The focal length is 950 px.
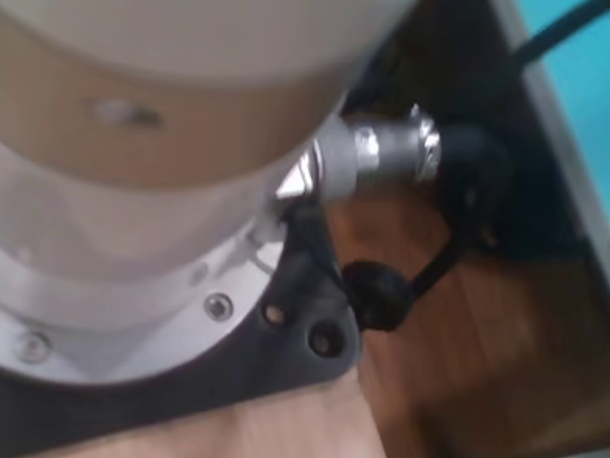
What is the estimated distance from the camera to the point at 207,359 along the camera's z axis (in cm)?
27.9

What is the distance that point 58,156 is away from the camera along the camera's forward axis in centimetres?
16.2

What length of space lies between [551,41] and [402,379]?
87.2 cm

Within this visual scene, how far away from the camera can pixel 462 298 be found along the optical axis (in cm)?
123.7

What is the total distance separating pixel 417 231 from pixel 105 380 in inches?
39.54

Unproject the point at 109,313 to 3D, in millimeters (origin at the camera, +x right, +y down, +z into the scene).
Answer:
(-53, 23, 253)

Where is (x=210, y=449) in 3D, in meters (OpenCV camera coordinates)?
(-0.027, 0.064, 0.275)

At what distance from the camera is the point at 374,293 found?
0.303 m

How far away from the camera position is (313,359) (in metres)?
0.290

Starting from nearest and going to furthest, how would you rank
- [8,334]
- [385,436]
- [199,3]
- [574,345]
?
[199,3]
[8,334]
[385,436]
[574,345]

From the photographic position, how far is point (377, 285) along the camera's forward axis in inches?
11.94

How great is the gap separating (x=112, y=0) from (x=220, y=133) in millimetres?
36

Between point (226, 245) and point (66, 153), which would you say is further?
point (226, 245)

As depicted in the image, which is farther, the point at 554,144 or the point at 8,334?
the point at 554,144

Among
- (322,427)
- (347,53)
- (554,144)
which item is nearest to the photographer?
(347,53)

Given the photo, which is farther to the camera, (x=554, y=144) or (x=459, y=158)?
(x=554, y=144)

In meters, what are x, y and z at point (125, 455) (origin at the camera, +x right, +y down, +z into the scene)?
(-0.051, 0.064, 0.267)

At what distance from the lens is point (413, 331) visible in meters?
1.197

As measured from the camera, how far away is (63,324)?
10.12 inches

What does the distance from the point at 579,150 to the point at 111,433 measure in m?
0.186

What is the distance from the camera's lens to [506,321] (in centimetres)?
124.4

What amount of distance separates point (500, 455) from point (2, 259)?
3.387 feet

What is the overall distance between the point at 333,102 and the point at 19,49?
0.059 metres
